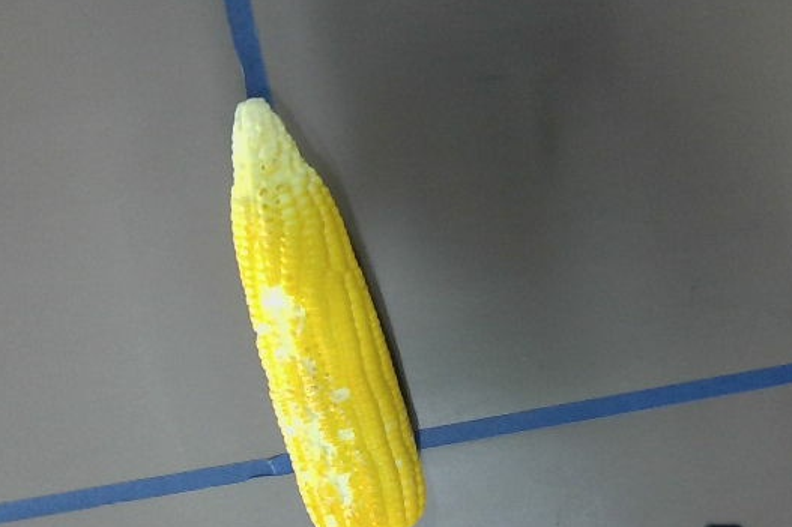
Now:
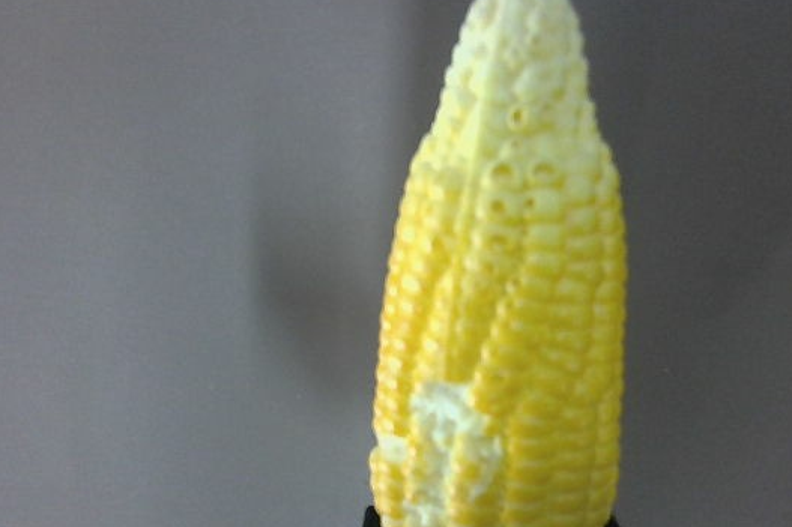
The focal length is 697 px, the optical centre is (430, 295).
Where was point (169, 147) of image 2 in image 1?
[76, 214]
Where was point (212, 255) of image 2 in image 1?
[123, 272]
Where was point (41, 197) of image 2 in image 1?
[8, 267]
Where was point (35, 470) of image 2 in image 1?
[54, 446]
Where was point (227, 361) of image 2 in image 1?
[153, 336]
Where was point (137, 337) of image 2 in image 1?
[93, 338]
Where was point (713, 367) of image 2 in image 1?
[450, 250]
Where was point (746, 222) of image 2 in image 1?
[434, 157]
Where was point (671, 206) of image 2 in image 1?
[386, 160]
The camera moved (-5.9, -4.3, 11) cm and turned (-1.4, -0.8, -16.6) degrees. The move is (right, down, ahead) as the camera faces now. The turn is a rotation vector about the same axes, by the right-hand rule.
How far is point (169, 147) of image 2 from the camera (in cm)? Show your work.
In image 1: (76, 214)
Lens distortion: small
Without the rotation = (76, 214) rotated by (1.4, 0.8, 16.6) degrees = (126, 101)
Disparity in y = 101 - 147 = -46 px
Pixels from centre = 101 - 295 = -194 px
Depth = (focal length × move down - pixels from centre × move ahead) / disparity = (697 × (-4.3) - (-194) × 11) / (-46) = (-2997.1 - (-2134)) / (-46) = -863.1 / (-46) = 18.8 cm
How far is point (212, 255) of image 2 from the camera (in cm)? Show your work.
In image 1: (123, 272)
Lens distortion: small
Without the rotation = (123, 272) rotated by (1.4, 0.8, 16.6) degrees = (155, 170)
Disparity in y = 170 - 255 = -85 px
Pixels from centre = 170 - 295 = -125 px
Depth = (focal length × move down - pixels from centre × move ahead) / disparity = (697 × (-4.3) - (-125) × 11) / (-85) = (-2997.1 - (-1375)) / (-85) = -1622.1 / (-85) = 19.1 cm
